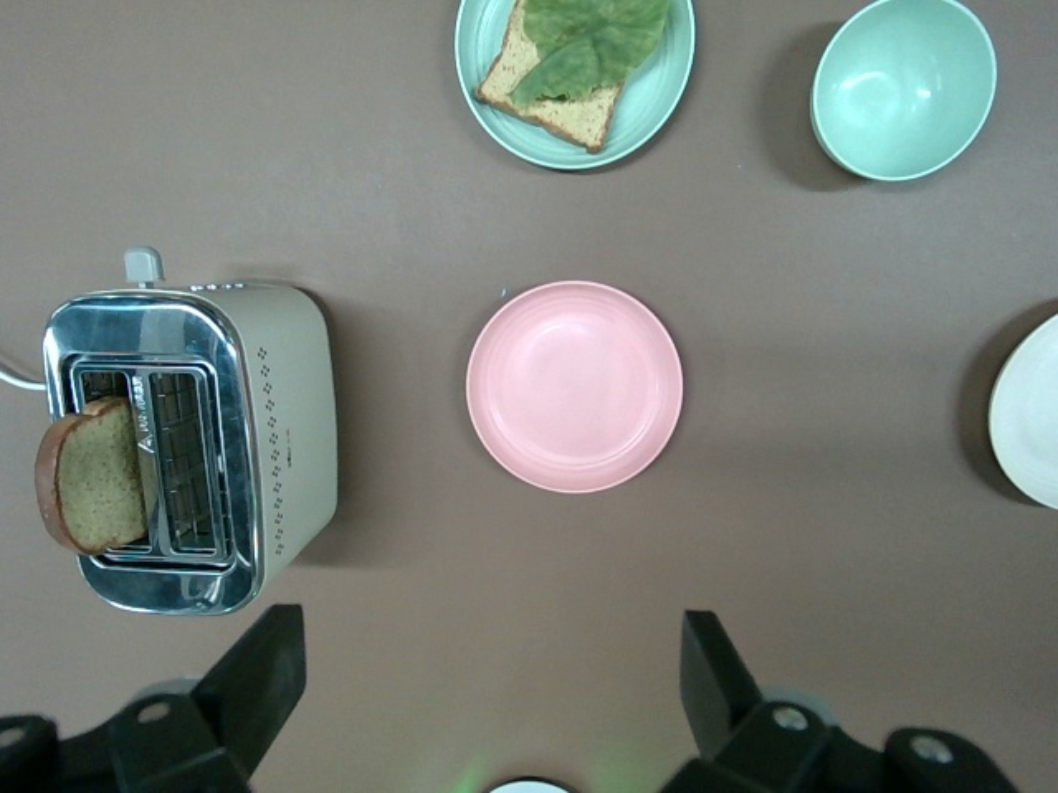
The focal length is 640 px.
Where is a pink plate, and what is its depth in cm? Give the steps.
Pixel: (574, 379)
Opposite edges: (467, 386), (681, 386)
Apparent size = 681 - 467 = 214 px
Real size: about 19.9 cm
Distance = focal length * real size / apparent size = 640 * 19.9 / 214 = 59.5 cm
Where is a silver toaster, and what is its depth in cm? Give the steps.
Pixel: (219, 364)
Opposite edges: (178, 290), (216, 612)
Apparent size = sqrt((216 - 178)^2 + (612 - 290)^2) = 324 px
Real size: about 25.1 cm
Distance = focal length * real size / apparent size = 640 * 25.1 / 324 = 49.6 cm
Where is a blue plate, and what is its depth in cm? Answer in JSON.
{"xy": [655, 86], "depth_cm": 54.2}
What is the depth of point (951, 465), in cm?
59.6
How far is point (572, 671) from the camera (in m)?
0.670
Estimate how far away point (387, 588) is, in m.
0.668
